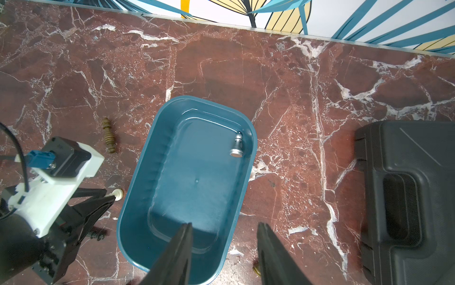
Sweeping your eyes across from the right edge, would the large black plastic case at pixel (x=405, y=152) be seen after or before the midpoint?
before
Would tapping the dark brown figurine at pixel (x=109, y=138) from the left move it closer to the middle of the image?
yes
